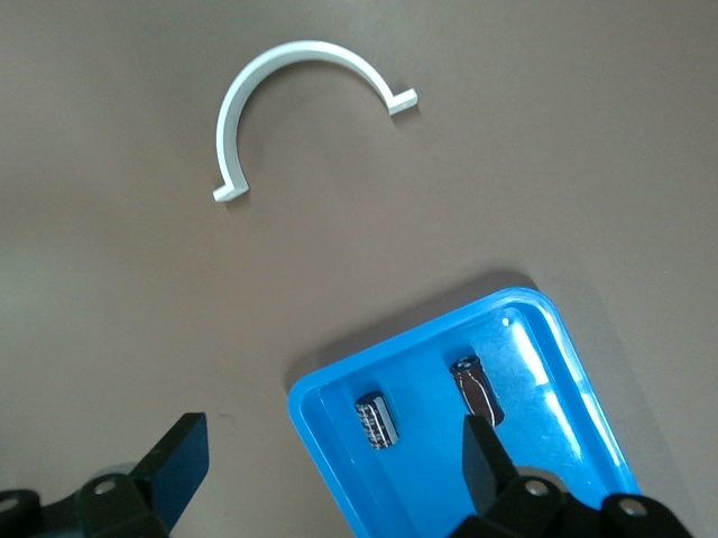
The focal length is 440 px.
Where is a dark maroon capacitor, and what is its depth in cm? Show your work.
Pixel: (475, 387)
Endpoints: (461, 358), (492, 425)
Size in pixels = sqrt((492 - 461)**2 + (425 - 358)**2) = 74 px
True size ~ 6.6 cm
Distance from the camera = focal length * true size / size in pixels = 440 * 6.6 / 74 = 39.2 cm
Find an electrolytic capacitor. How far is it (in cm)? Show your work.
Pixel: (373, 409)
Endpoints: (366, 394), (387, 446)
Size in pixels = sqrt((387 - 366)**2 + (446 - 394)**2) = 56 px
True size ~ 5.2 cm
Distance from the camera = focal length * true size / size in pixels = 440 * 5.2 / 56 = 40.9 cm
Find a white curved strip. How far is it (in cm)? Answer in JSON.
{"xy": [297, 50], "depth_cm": 36.2}
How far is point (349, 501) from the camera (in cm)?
42.8
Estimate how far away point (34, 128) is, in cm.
43.3
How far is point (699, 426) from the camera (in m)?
0.397
